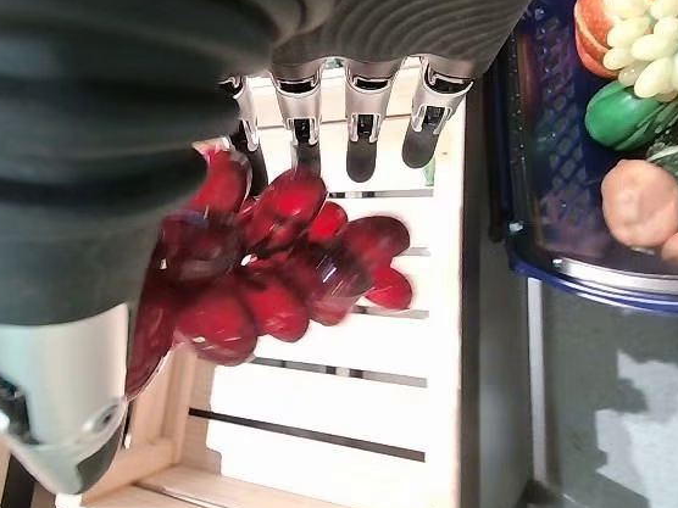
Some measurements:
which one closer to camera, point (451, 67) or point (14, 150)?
Point (14, 150).
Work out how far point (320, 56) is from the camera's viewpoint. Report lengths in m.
0.100 m.
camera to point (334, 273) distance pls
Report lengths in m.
0.112 m.
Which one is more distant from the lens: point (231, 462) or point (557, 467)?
Point (557, 467).
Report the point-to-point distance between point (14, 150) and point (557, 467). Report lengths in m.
0.759 m.
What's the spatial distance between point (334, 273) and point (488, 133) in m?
0.319 m.
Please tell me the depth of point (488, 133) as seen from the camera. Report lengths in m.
0.373 m.
